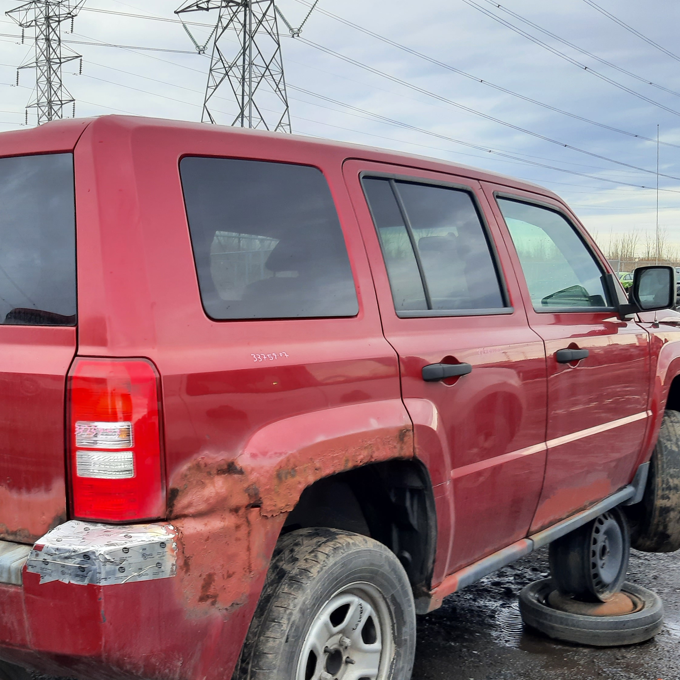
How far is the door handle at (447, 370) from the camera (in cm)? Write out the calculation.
Opposite edges: (422, 374), (471, 366)
Physical size ≈ 14.6 cm
Size in pixels = √((471 − 422)² + (374 − 366)²) = 50 px
Focal length ≈ 910 px
Depth = focal length × physical size / size in pixels = 910 × 14.6 / 50 = 265.7 cm
